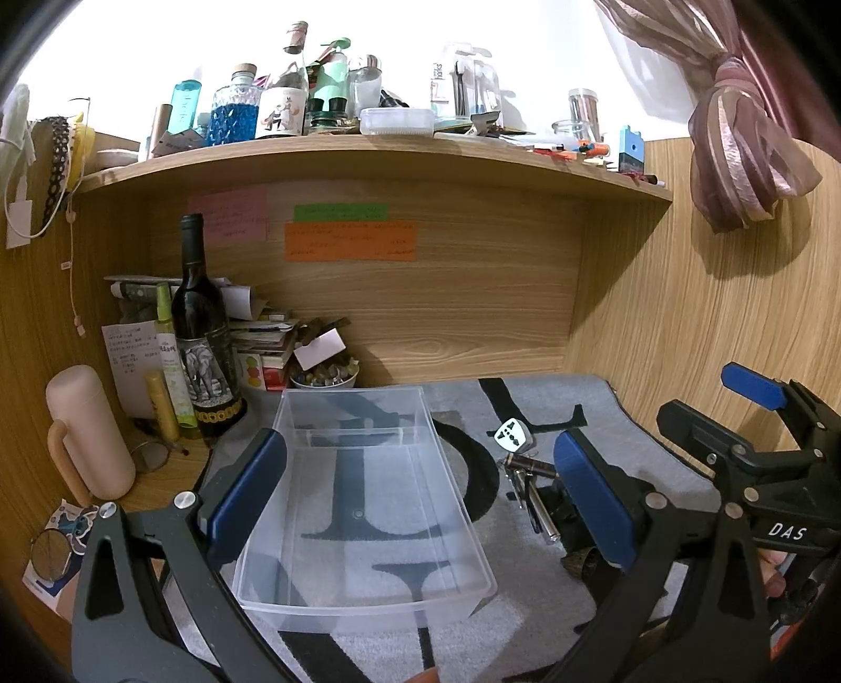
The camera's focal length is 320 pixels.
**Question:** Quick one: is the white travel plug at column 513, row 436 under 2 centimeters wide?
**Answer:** no

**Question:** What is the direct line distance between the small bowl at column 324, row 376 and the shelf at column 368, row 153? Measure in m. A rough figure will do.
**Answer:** roughly 0.31 meters

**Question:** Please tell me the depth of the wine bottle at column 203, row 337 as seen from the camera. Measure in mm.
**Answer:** Its depth is about 298 millimeters.

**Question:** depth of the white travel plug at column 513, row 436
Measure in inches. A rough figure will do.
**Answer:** About 15 inches.

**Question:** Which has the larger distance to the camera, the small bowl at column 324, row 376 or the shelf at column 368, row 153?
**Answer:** The farther one is the small bowl.

